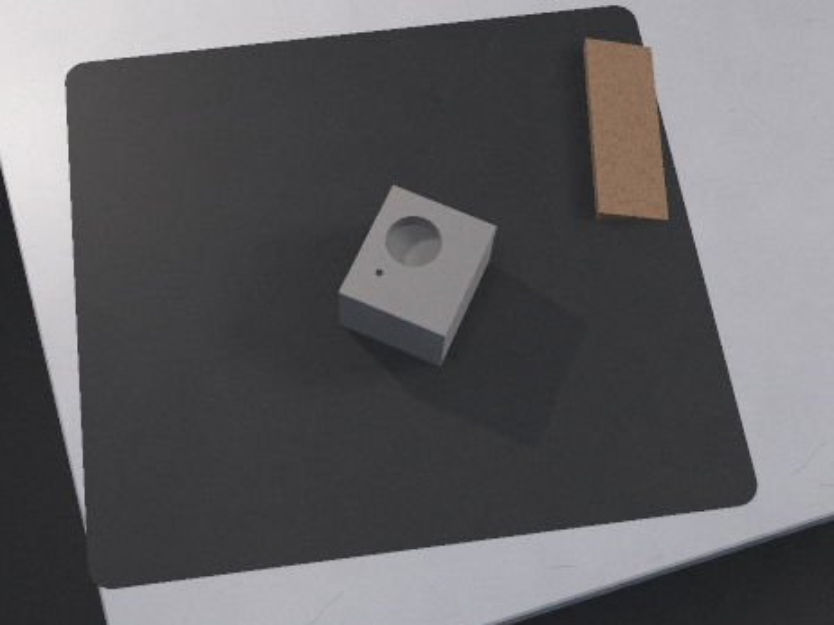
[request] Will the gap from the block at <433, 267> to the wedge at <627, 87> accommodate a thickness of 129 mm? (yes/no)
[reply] No.
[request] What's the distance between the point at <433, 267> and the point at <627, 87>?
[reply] 246 mm.
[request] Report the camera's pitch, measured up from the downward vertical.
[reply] 24 degrees.
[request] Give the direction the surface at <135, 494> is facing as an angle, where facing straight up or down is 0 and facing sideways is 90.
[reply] 0 degrees.
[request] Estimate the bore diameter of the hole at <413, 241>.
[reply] 40 mm.
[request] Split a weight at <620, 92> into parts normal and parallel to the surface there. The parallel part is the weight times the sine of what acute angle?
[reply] 12 degrees.
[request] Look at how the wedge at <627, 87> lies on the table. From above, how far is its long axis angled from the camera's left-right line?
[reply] 89 degrees.
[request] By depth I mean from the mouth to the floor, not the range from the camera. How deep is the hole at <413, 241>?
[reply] 13 mm.
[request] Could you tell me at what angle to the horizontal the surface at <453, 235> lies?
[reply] 0 degrees.
